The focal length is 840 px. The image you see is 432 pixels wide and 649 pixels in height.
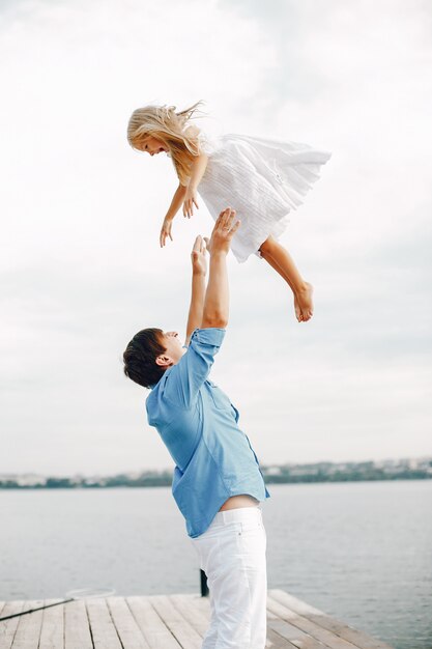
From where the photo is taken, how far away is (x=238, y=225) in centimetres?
256

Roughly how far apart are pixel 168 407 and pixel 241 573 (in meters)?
0.51

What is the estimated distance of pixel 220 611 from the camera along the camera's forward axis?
2.41m

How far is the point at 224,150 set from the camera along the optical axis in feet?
10.2

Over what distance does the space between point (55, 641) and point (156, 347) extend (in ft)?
8.77

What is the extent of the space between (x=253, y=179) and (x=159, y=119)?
15.8 inches

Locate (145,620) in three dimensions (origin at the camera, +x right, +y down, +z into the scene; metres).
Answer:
(-0.43, 1.79, 5.12)

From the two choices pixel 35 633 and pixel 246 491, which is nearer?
pixel 246 491

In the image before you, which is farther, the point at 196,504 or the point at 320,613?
the point at 320,613

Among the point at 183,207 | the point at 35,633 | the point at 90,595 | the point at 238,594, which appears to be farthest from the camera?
the point at 90,595

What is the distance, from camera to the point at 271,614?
5215mm

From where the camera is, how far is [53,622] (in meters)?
5.12

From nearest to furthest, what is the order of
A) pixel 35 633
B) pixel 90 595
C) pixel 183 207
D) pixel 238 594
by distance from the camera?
pixel 238 594 < pixel 183 207 < pixel 35 633 < pixel 90 595

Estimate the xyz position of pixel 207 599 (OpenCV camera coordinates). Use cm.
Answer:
(-6, 190, 583)

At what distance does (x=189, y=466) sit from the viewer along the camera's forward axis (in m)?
2.49

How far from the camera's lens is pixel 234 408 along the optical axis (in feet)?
8.91

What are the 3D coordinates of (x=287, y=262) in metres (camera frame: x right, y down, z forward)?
(0.26, -0.23, 3.13)

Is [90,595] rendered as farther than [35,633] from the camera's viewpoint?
Yes

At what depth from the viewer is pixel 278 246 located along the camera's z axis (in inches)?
124

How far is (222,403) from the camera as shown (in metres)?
2.64

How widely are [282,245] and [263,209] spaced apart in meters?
0.18

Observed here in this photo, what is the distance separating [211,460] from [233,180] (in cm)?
110

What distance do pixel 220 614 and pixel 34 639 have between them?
265cm
